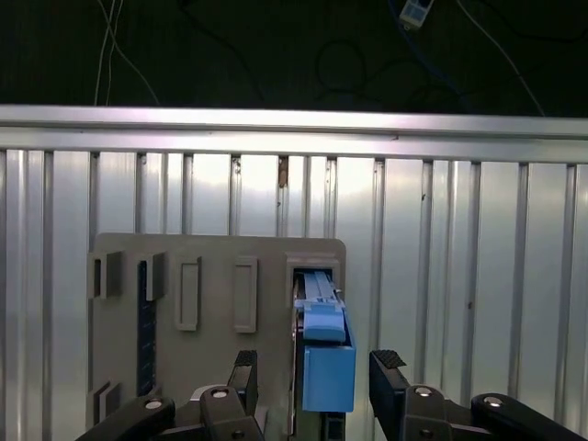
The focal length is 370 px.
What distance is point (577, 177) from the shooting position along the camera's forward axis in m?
0.299

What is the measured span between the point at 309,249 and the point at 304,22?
1.025m

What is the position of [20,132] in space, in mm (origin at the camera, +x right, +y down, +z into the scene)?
(-231, -78, 307)

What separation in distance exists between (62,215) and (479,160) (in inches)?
13.93

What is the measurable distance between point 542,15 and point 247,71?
0.911 m

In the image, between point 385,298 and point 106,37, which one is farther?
point 106,37

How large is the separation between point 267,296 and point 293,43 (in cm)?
101.5

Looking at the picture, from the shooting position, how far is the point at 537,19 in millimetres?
1095

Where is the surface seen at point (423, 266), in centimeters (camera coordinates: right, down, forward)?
(11.0, 3.6, 30.5)

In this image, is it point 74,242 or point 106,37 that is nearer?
point 74,242

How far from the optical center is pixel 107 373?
0.304 meters

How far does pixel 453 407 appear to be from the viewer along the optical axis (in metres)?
0.111

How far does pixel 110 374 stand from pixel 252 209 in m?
0.182

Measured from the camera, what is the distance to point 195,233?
305 mm

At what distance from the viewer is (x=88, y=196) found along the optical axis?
0.307 metres

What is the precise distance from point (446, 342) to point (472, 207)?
0.378ft

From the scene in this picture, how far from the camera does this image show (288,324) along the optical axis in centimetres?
29.6

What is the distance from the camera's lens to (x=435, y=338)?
30.5 cm

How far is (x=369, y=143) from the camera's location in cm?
30.3

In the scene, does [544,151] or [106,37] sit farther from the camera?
[106,37]

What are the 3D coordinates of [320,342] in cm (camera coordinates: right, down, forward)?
(1.2, 4.8, 14.8)
